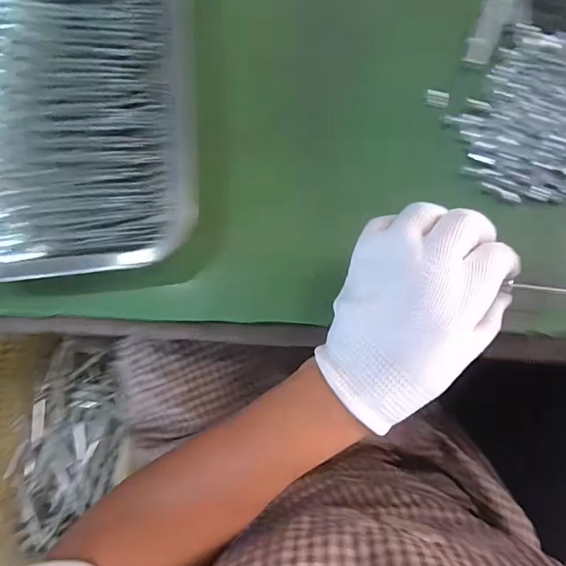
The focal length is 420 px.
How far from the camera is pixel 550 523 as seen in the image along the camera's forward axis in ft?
1.458

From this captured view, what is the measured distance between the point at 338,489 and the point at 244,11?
39.2 centimetres

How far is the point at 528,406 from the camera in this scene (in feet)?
1.619

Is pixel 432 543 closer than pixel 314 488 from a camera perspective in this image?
Yes

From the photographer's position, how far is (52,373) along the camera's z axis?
34.53 inches

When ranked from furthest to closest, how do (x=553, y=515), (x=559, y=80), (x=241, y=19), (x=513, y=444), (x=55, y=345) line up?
(x=55, y=345) > (x=513, y=444) > (x=553, y=515) > (x=241, y=19) > (x=559, y=80)

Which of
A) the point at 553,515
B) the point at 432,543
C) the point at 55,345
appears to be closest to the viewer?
the point at 432,543

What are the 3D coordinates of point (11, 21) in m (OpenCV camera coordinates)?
(-0.190, -0.183, 0.321)

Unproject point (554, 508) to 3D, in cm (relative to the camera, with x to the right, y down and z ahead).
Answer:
(31.2, 26.0, 44.7)

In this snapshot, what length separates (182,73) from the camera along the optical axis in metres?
0.310

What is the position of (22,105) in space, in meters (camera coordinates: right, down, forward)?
(-0.180, -0.122, 0.313)

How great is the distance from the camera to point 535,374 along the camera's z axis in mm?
493

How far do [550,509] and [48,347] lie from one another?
88.8cm

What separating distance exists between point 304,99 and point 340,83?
3.5cm

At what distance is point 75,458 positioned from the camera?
0.801 metres

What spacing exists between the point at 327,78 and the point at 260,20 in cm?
6.8

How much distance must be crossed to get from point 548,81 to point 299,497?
0.379 metres

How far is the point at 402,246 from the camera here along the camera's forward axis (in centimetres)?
22.0

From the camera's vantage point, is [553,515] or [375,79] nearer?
[375,79]

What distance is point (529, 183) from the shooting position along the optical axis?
0.945 ft

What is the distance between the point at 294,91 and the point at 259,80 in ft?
0.104

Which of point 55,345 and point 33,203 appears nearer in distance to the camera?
point 33,203

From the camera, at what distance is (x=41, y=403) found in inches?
33.87
